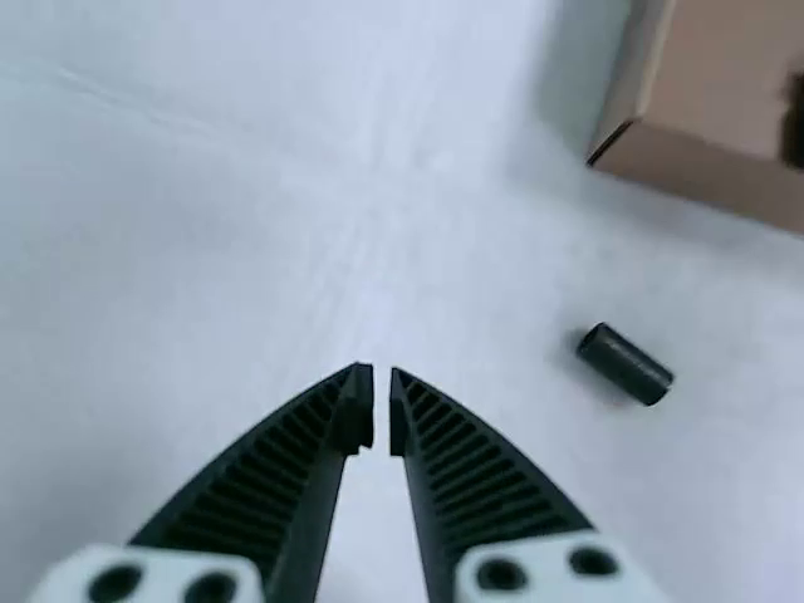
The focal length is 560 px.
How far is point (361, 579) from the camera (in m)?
0.22
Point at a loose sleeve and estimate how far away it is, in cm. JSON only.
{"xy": [624, 364], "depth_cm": 22.2}
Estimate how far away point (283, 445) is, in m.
0.10
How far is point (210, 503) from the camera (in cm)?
8.9
